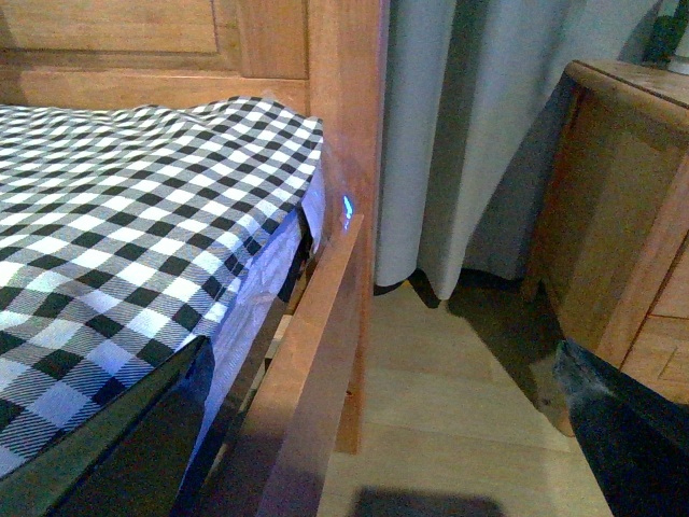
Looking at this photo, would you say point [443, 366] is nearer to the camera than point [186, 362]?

no

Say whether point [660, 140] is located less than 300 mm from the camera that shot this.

no

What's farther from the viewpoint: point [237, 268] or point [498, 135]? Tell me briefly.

The farther one is point [498, 135].

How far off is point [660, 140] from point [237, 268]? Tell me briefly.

Somewhere around 491 mm.

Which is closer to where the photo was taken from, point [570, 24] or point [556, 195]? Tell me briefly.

Point [570, 24], it seems.

